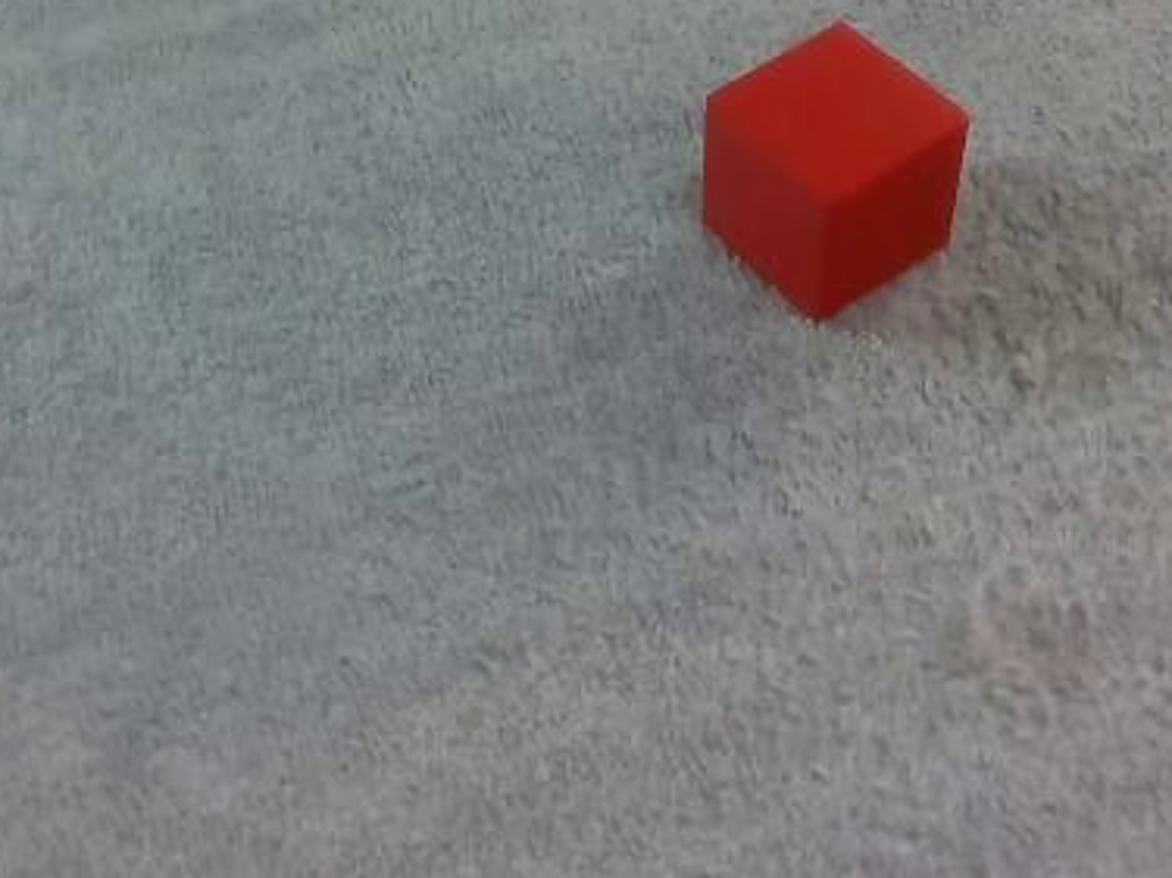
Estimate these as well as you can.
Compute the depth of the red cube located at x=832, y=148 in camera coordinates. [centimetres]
38.8
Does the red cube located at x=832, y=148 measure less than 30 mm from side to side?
No
